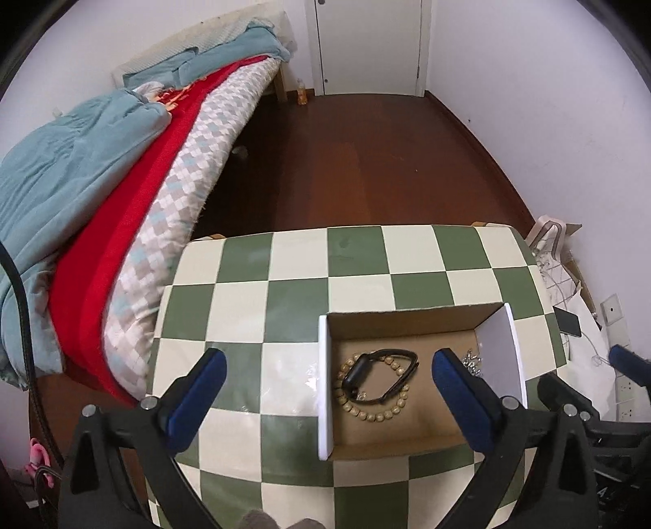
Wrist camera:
Between the spot at (180, 174) and the spot at (407, 357), the nearer to the camera turns out to be the spot at (407, 357).
Of the spot at (151, 318) and the spot at (204, 341), the more remote from the camera is the spot at (151, 318).
Of the spot at (446, 213) and the spot at (492, 269), the camera is closer to the spot at (492, 269).
Taking depth into account, the spot at (407, 357) and the spot at (180, 174) are 55.7 cm apart.
The depth of the spot at (129, 216) is 35.3 cm.
